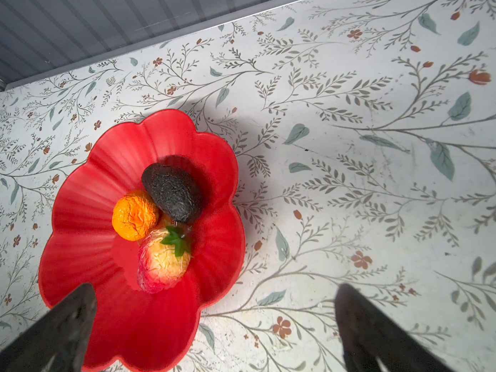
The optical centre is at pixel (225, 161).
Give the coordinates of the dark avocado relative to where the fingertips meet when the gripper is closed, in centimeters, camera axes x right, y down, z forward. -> -4.5, -2.2, 15.8
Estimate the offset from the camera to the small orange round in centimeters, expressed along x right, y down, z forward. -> -8.9, 5.6, 27.0
